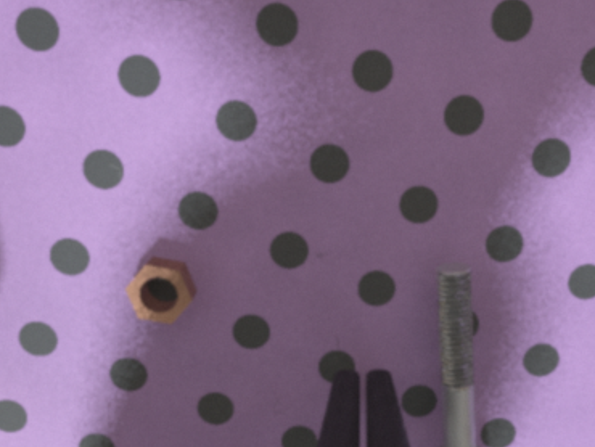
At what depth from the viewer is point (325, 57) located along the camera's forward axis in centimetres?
11.9

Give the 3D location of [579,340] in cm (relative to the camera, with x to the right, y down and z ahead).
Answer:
(5.1, 2.1, 12.9)

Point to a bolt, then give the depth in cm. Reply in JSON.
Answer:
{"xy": [457, 386], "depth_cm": 12.6}

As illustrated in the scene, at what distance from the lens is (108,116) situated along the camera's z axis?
12.4cm

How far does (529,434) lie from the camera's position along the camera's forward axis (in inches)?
5.31

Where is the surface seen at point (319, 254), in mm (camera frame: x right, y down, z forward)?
(4, 5, 128)

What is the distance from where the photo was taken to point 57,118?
0.12m

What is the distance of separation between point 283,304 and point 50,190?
0.142ft

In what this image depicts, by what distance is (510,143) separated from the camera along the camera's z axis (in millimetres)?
121

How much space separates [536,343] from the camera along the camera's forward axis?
13.0 cm

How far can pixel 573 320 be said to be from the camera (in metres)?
0.13

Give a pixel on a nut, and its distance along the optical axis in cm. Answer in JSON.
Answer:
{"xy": [155, 306], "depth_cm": 12.9}

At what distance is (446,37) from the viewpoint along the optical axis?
0.385 ft
